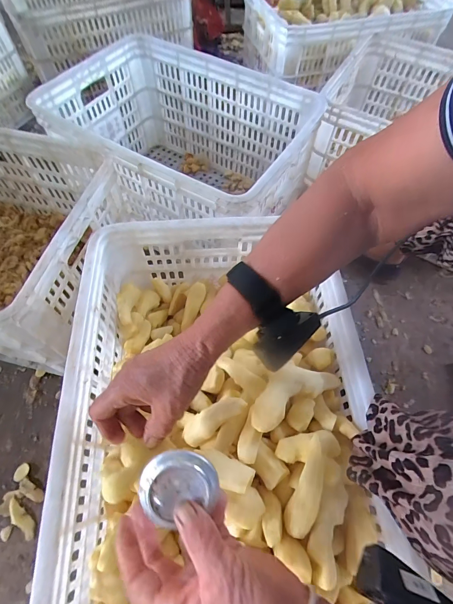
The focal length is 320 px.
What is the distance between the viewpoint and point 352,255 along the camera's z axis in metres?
0.307

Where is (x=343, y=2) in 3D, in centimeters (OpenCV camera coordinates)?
(44.2, -112.8, 119.3)

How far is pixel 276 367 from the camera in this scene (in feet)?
1.019

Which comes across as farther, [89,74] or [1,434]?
[89,74]

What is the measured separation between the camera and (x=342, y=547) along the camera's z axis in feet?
1.154

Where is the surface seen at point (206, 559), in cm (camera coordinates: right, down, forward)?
(-1.4, 17.9, 22.0)

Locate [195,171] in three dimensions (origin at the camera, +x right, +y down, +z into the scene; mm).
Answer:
(-90, -383, 927)

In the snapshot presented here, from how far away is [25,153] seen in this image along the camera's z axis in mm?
610

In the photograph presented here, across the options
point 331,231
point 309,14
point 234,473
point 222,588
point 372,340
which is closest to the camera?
point 222,588

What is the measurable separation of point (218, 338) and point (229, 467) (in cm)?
15.2

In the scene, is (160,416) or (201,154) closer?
(160,416)

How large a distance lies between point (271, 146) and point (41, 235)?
59.8 centimetres

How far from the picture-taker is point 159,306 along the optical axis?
1.973 feet

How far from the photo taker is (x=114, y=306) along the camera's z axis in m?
0.513

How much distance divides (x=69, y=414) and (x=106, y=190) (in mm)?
391

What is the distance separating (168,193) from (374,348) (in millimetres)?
545

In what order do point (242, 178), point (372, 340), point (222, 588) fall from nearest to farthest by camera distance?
point (222, 588) < point (372, 340) < point (242, 178)

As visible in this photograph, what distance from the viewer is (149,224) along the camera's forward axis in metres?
0.476

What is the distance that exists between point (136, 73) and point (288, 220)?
0.780 metres

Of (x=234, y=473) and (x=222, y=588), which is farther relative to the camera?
(x=234, y=473)

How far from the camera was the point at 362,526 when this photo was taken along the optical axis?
35.6cm

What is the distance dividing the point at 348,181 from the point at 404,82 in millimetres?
887

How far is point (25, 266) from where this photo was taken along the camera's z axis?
69.4 cm
